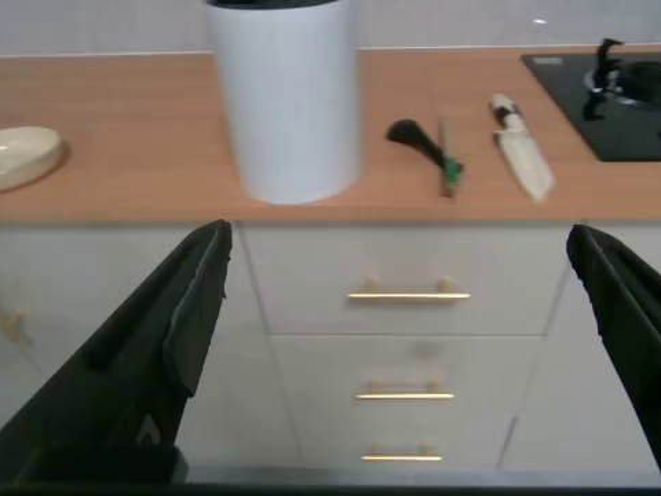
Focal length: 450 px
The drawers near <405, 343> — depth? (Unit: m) 0.607 m
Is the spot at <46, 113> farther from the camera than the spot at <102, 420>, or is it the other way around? The spot at <46, 113>
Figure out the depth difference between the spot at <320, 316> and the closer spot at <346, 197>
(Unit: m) 0.119 m
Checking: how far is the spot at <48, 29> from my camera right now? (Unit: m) 0.928 m
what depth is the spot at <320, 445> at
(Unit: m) 0.833 m
